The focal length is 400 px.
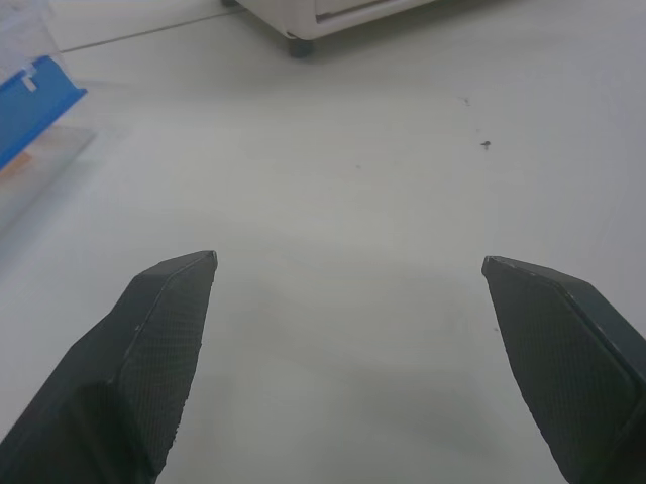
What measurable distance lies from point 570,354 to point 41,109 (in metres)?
0.220

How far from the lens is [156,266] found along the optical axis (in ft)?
0.269

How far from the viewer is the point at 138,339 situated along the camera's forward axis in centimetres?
6.2

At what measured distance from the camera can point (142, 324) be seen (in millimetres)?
64

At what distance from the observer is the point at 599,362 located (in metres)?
0.062

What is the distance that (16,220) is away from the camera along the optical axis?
0.610 ft

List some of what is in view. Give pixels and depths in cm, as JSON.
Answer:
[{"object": "container", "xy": [35, 96], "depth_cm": 17.7}]

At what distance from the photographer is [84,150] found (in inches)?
8.51

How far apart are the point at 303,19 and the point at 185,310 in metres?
0.207

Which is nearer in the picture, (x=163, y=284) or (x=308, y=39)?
(x=163, y=284)

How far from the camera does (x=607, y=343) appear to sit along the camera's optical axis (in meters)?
0.061

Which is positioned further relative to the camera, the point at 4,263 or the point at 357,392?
the point at 4,263

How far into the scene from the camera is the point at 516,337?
0.086 m

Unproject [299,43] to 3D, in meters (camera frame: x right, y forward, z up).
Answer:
(-0.015, 0.249, 0.126)

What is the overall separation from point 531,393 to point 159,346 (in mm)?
71

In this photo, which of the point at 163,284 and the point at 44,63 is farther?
the point at 44,63

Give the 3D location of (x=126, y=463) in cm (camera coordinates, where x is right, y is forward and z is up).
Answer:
(-3.1, 6.2, -3.5)

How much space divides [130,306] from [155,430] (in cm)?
2.1
